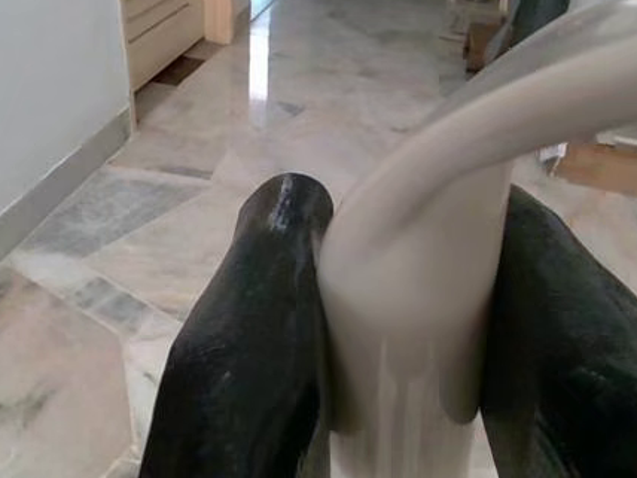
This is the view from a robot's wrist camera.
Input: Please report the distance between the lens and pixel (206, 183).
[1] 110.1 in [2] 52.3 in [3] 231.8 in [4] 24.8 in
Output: 2
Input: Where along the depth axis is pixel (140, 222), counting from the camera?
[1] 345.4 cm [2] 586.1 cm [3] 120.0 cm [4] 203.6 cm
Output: 3
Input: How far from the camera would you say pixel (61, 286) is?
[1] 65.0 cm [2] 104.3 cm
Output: 2
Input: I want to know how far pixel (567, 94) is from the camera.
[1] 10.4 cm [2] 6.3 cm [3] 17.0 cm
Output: 2
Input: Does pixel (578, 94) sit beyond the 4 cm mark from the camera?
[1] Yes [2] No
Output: 1
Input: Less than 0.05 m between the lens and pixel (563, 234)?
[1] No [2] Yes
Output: 1
